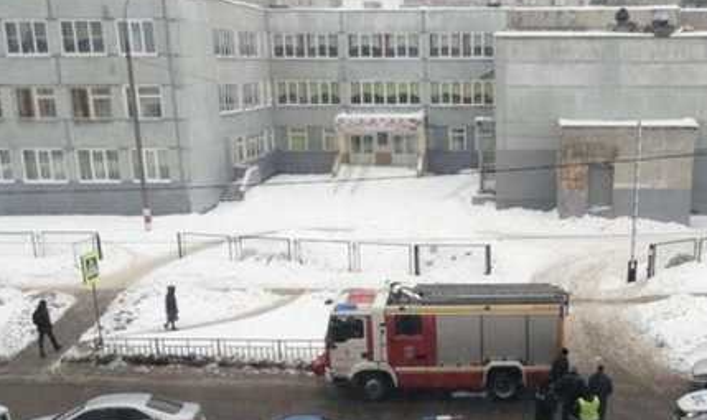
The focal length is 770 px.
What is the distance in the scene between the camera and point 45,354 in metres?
23.8

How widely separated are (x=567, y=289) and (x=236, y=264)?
42.0ft

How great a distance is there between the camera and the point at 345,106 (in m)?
53.6

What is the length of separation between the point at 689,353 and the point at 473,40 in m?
34.0

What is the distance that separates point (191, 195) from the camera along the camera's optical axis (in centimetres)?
4114

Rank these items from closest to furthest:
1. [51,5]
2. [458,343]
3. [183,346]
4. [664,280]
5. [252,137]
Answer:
1. [458,343]
2. [183,346]
3. [664,280]
4. [51,5]
5. [252,137]

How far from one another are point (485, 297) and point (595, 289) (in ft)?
33.5

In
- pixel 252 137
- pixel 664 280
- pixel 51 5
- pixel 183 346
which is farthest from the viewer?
pixel 252 137

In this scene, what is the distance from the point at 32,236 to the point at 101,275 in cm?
653

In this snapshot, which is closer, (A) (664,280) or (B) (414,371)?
(B) (414,371)

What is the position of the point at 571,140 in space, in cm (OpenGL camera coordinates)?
(1070, 340, -3759)

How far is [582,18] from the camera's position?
1914 inches

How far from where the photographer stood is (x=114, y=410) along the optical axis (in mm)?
17258

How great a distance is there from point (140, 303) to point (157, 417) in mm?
10193

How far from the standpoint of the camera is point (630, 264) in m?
28.1

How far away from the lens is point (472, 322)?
19066 millimetres

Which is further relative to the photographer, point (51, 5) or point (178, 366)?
point (51, 5)

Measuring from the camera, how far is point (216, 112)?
4468 centimetres

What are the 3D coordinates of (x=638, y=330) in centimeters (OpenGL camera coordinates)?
(898, -379, -2376)

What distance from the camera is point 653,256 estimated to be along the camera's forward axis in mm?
28871

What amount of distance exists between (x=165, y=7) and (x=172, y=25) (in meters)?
0.91

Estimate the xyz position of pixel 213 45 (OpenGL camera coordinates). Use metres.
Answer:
(-7.85, 9.26, -44.23)

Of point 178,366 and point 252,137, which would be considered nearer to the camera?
point 178,366
